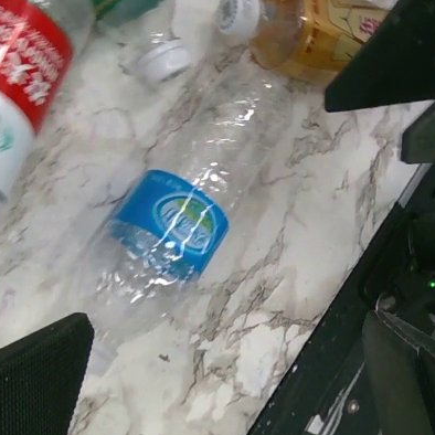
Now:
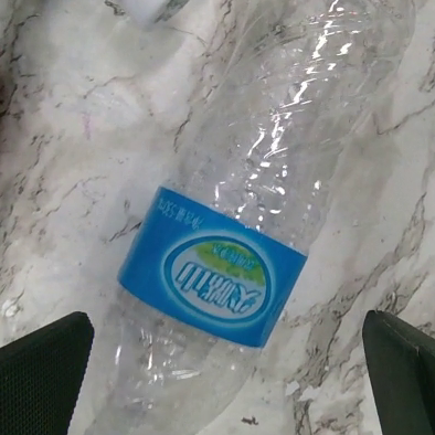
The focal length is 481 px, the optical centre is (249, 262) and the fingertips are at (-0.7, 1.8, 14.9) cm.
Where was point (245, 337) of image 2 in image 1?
[195, 261]
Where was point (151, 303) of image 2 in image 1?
[144, 226]
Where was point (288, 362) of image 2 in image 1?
[194, 319]
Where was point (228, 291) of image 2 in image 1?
[191, 230]
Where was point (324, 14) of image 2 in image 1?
[246, 103]
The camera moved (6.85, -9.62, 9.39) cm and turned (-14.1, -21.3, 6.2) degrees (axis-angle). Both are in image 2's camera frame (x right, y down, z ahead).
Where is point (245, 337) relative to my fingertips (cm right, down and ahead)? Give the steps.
Match in image 1: (195, 261)
Lens distortion: small
Without the rotation = (195, 261) rotated by (14.1, 21.3, -6.2) degrees = (372, 133)
Disparity in y = 133 - 337 = -204 px
Pixels from centre = 133 - 262 = -129 px
Depth = (focal length * move down - pixels from centre * move ahead) / disparity = (481 * (-9.62) - (-129) * 9.39) / (-204) = (-4627.22 - (-1211.31)) / (-204) = -3415.91 / (-204) = 16.7 cm
Right of the camera = (x - centre x) * depth / focal length = (245 - 249) * 16.7 / 481 = -0.1 cm
Down from the camera = (y - centre y) * depth / focal length = (337 - 262) * 16.7 / 481 = 2.6 cm
Offset = (right, down, depth) - fingertips = (-0.1, 2.6, 16.7) - (-0.7, 1.8, 14.9) = (0.6, 0.8, 1.8) cm
If I closed now, would that point be between the fingertips? no
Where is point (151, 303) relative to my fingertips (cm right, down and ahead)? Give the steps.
Match in image 1: (144, 226)
Lens distortion: small
Without the rotation = (144, 226) rotated by (14.1, 21.3, -6.2) degrees = (315, 105)
Disparity in y = 105 - 303 = -198 px
Pixels from centre = 105 - 262 = -157 px
Depth = (focal length * move down - pixels from centre * move ahead) / disparity = (481 * (-9.62) - (-157) * 9.39) / (-198) = (-4627.22 - (-1474.23)) / (-198) = -3152.99 / (-198) = 15.9 cm
Right of the camera = (x - centre x) * depth / focal length = (151 - 249) * 15.9 / 481 = -3.2 cm
Down from the camera = (y - centre y) * depth / focal length = (303 - 262) * 15.9 / 481 = 1.4 cm
Offset = (right, down, depth) - fingertips = (-3.2, 1.4, 15.9) - (-0.7, 1.8, 14.9) = (-2.5, -0.4, 1.0) cm
If I closed now, would that point be between the fingertips? maybe
